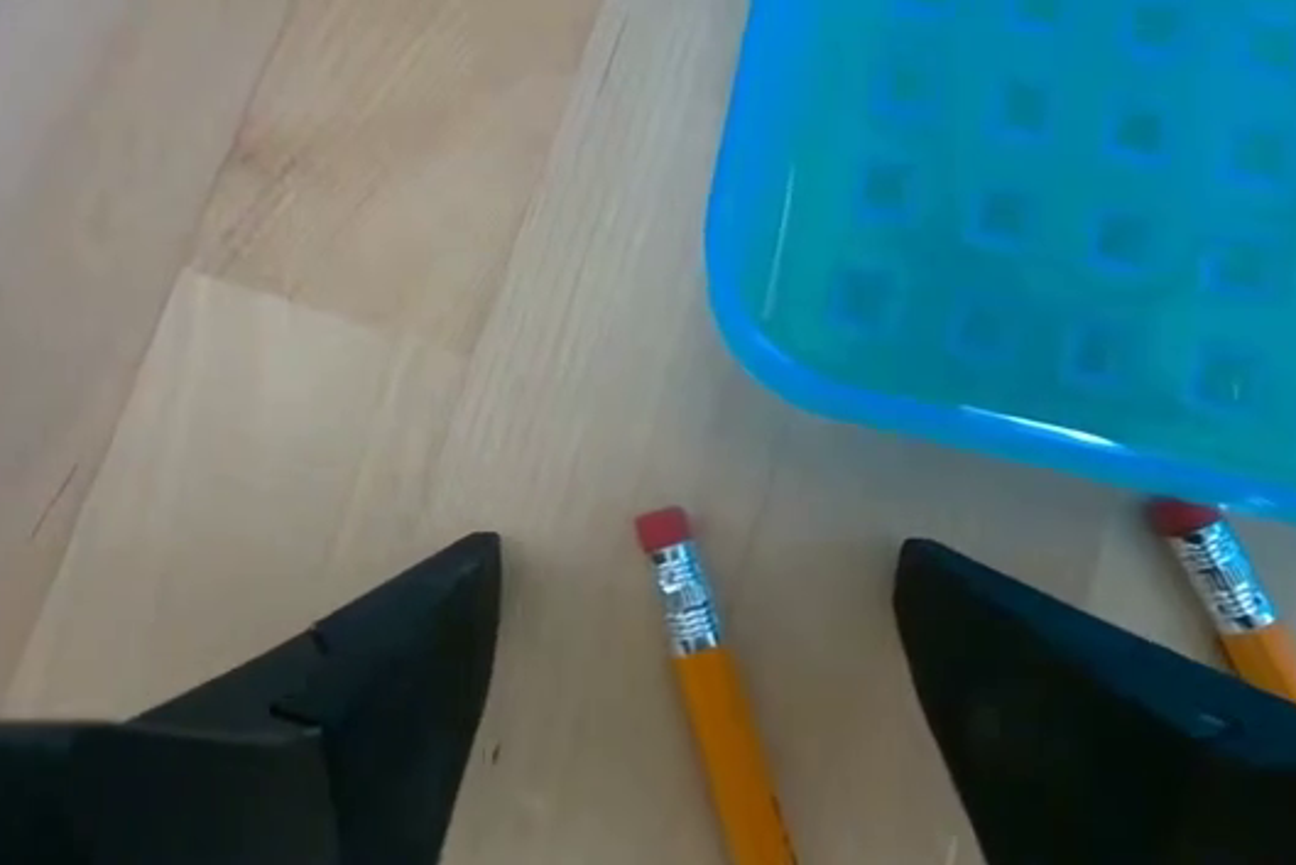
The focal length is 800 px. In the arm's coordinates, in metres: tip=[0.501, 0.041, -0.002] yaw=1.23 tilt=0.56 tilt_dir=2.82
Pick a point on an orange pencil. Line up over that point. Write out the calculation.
Orange pencil: pixel (706, 692)
Where the gripper would land: (703, 580)
Offset right in the image: about 0.000 m
Offset up in the image: about -0.014 m
Image right, in the arm's axes = (cos(yaw), sin(yaw)) = (cos(1.23), sin(1.23)) = (0.334, 0.942)
Image up, in the arm's axes = (-sin(yaw), cos(yaw)) = (-0.942, 0.334)
Move = offset right * image right + offset up * image up = 0.000 * (0.334, 0.942) + (-0.014) * (-0.942, 0.334) = (0.013, -0.005) m
Goal = tip + move = (0.501, 0.041) + (0.013, -0.005) = (0.514, 0.036) m
Distance to move = sqrt(0.013^2 + (-0.005)^2) = 0.014 m
Lined up before the move (within 0.02 m)? 0.014 < 0.02, so yes
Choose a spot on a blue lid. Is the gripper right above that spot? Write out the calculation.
Blue lid: pixel (1064, 226)
Where the gripper would land: (703, 580)
Offset right in the image: about 0.051 m
Offset up in the image: about 0.048 m
Image right, in the arm's axes = (cos(yaw), sin(yaw)) = (cos(1.23), sin(1.23)) = (0.334, 0.942)
Image up, in the arm's axes = (-sin(yaw), cos(yaw)) = (-0.942, 0.334)
Move = offset right * image right + offset up * image up = 0.051 * (0.334, 0.942) + 0.048 * (-0.942, 0.334) = (-0.028, 0.064) m
Goal = tip + move = (0.501, 0.041) + (-0.028, 0.064) = (0.473, 0.105) m
Distance to move = sqrt((-0.028)^2 + 0.064^2) = 0.070 m
Lined up (within 0.02 m)? 0.070 >= 0.02, so no
